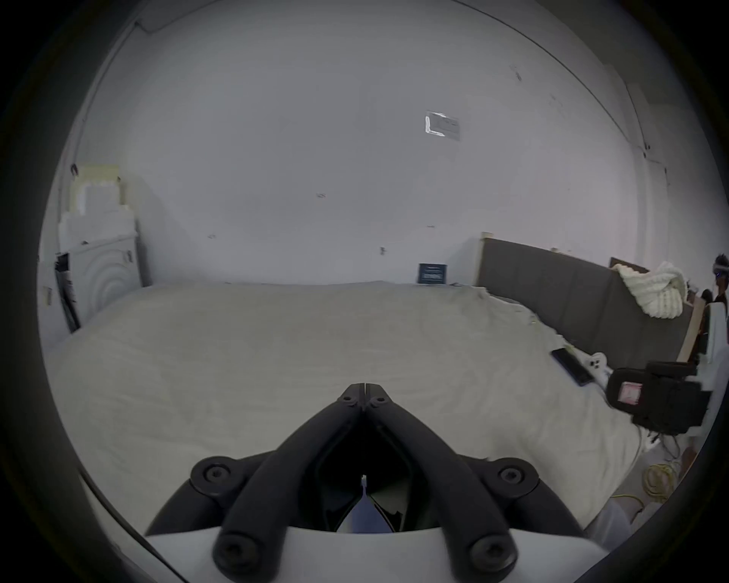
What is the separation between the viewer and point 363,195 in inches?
41.14

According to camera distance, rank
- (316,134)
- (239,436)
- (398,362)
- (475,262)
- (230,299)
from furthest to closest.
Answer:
(475,262)
(316,134)
(230,299)
(398,362)
(239,436)

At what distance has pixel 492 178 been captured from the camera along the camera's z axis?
1069 millimetres

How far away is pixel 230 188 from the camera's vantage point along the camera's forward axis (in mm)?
937

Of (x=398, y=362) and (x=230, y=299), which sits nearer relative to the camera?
(x=398, y=362)

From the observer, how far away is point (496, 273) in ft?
3.215

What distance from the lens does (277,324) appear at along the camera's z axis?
24.87 inches

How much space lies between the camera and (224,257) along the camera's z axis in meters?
1.049

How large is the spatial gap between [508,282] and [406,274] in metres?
0.555

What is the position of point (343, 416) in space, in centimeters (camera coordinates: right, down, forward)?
(-0.9, 5.0, 7.7)

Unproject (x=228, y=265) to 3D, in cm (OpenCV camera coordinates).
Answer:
(-78.6, -15.1, 106.6)

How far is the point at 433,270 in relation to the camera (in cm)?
121.5

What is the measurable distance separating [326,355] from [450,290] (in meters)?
0.798

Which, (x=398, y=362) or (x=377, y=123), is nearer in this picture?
(x=398, y=362)

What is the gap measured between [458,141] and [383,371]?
4.237ft

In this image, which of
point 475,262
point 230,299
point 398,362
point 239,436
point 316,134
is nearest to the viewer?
point 239,436

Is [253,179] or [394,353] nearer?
[394,353]

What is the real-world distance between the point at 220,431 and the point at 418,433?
376 millimetres

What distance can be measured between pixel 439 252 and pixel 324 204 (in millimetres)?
690

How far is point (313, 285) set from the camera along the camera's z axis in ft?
3.435

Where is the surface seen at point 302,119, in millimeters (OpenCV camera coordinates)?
(-330, -913, 866)

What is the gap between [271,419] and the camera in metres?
0.311

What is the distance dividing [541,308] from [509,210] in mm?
808
